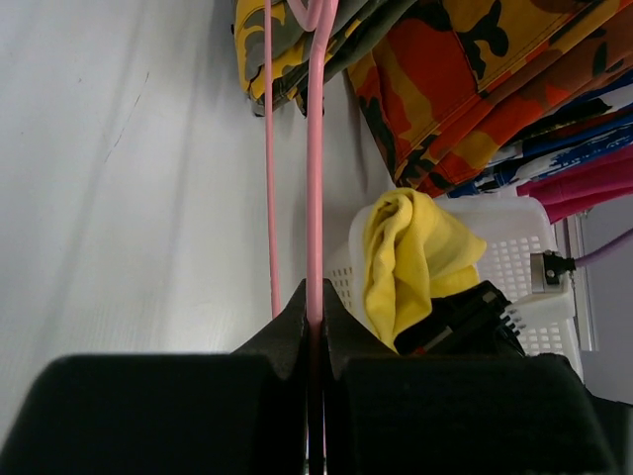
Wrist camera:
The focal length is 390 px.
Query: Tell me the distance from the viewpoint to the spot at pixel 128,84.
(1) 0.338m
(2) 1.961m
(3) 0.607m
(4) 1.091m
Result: 1
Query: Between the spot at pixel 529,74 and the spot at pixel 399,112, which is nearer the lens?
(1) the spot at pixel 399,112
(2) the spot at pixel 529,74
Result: 2
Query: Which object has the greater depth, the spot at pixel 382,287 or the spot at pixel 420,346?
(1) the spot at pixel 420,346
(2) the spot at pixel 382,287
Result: 1
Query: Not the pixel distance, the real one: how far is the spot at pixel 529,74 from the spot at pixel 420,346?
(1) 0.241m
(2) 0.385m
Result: 1
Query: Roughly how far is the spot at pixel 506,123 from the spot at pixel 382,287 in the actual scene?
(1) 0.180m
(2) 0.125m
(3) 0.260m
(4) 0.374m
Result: 1
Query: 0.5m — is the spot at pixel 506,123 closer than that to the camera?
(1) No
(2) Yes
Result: 2
